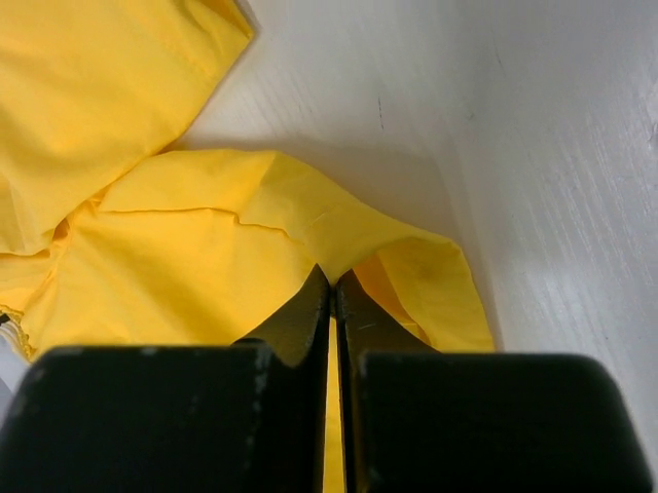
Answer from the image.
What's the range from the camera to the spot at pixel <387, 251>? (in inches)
About 6.4 in
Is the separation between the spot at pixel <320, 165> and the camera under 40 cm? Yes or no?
Yes
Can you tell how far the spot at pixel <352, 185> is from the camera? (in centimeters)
About 17.6 cm
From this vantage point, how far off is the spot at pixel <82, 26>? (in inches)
About 7.5 in
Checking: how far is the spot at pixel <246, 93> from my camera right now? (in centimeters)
About 18.9 cm
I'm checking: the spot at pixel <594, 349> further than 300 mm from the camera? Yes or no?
No
